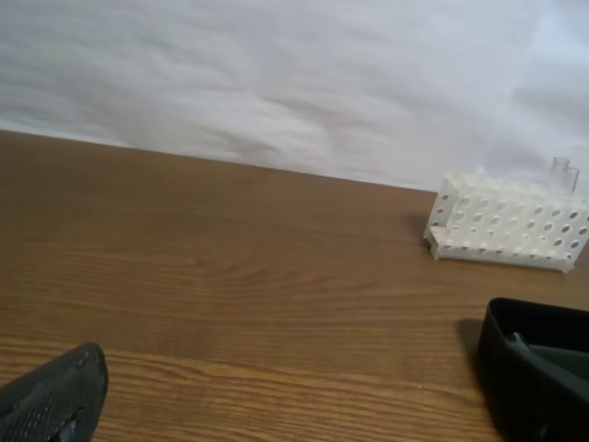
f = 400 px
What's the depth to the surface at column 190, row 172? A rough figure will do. 59 centimetres or so.
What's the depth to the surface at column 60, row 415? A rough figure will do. 8 centimetres or so.
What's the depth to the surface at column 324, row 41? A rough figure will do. 55 centimetres or so.
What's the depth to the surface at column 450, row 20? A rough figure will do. 53 centimetres or so.
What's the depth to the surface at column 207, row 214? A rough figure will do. 49 centimetres or so.
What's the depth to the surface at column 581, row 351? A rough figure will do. 36 centimetres or so.
